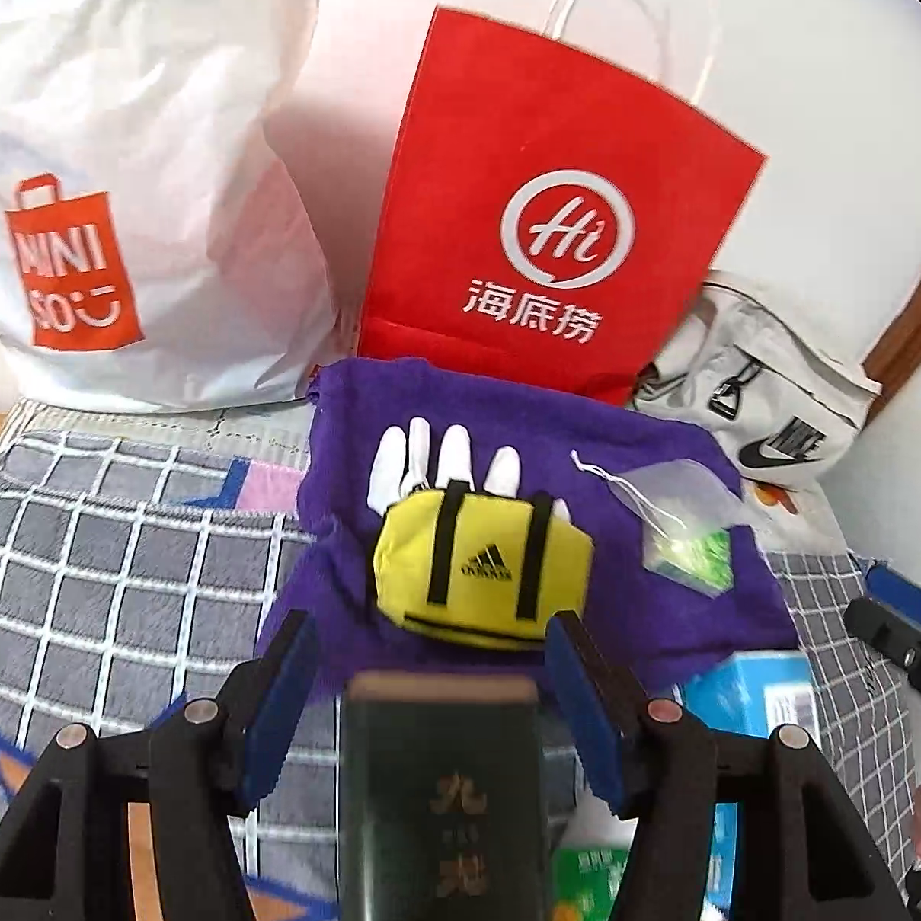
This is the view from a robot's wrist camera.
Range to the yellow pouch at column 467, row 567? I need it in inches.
9.5 in

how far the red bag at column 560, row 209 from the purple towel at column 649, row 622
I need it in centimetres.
27.2 cm

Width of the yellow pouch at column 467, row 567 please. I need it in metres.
0.107 m

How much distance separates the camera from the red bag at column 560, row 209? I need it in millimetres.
237 mm

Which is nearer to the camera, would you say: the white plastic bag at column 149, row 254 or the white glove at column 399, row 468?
the white plastic bag

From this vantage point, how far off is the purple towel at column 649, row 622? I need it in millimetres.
285 mm

